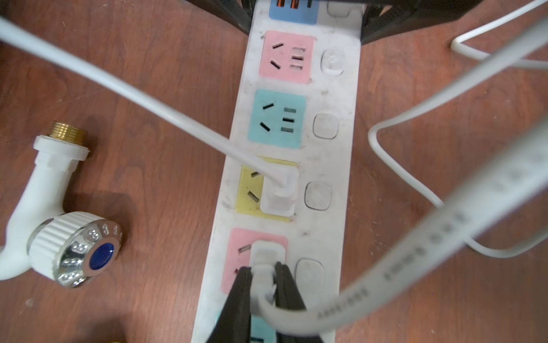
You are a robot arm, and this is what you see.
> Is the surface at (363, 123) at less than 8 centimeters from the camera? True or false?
False
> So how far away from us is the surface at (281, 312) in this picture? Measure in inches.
Depth: 2.6 inches.
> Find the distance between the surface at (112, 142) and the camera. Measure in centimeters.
The camera is 15.1 centimeters from the surface at (112, 142).
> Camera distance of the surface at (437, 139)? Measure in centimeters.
15.2 centimeters, roughly.
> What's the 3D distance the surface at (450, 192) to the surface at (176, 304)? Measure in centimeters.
About 21.5 centimeters apart.
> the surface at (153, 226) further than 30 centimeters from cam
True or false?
False
